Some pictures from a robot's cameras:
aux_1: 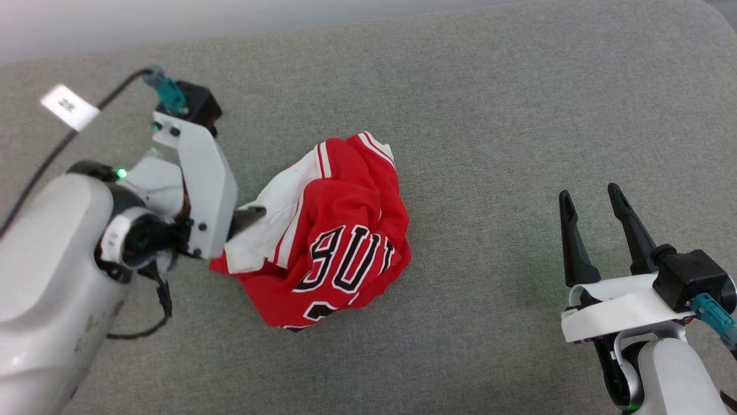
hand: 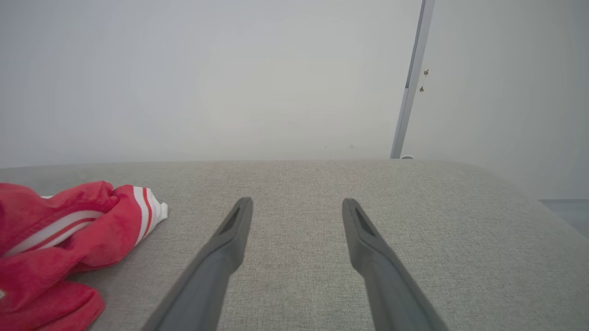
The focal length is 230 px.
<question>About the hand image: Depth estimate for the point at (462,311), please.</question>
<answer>16.5 cm</answer>
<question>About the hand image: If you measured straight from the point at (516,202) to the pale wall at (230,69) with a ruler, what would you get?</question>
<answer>52.2 cm</answer>
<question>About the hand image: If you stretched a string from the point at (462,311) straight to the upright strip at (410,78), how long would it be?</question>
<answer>47.0 cm</answer>
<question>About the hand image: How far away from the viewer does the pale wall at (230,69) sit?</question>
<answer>47.2 cm</answer>
